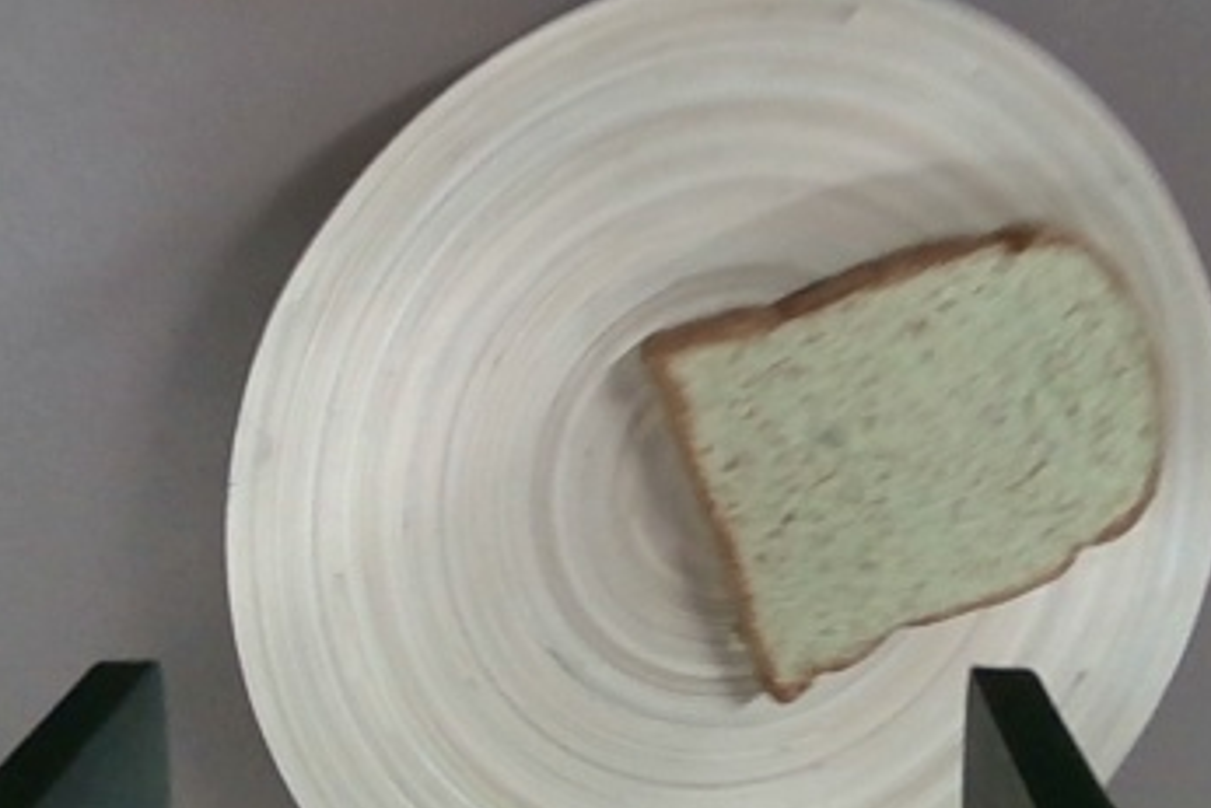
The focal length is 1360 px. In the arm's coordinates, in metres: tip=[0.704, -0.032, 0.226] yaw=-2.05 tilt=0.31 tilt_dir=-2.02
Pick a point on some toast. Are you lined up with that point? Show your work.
Toast: pixel (922, 449)
Going straight down, the gripper lands at: (378, 417)
Gap right in the image ~ 0.156 m
Gap up in the image ~ -0.022 m
Image right, in the arm's axes = (cos(yaw), sin(yaw)) = (cos(-2.05), sin(-2.05)) = (-0.461, -0.887)
Image up, in the arm's axes = (-sin(yaw), cos(yaw)) = (0.887, -0.461)
Move = gap right * image right + gap up * image up = 0.156 * (-0.461, -0.887) + (-0.022) * (0.887, -0.461) = (-0.091, -0.128) m
Target = tip + move = (0.704, -0.032) + (-0.091, -0.128) = (0.613, -0.160) m
Length of the move = sqrt((-0.091)**2 + (-0.128)**2) = 0.157 m
Lined up (within 0.02 m)? 0.157 >= 0.02, so no
